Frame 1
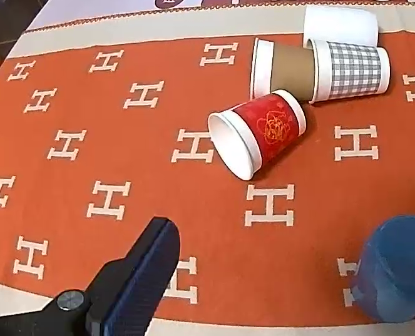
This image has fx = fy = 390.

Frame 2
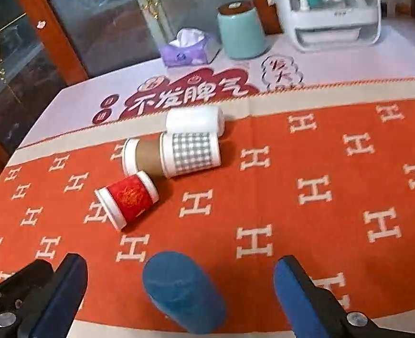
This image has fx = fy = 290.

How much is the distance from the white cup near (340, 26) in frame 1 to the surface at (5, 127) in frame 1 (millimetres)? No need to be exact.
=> I'd say 505 mm.
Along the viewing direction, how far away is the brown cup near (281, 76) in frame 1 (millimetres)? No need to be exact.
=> It's about 398 mm away.
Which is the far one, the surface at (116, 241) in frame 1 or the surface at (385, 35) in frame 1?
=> The surface at (385, 35) in frame 1, it's more distant.
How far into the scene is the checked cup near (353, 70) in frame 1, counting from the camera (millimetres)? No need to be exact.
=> Estimated at 384 mm.
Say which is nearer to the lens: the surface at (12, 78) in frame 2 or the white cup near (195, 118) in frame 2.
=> The white cup near (195, 118) in frame 2, it seems.
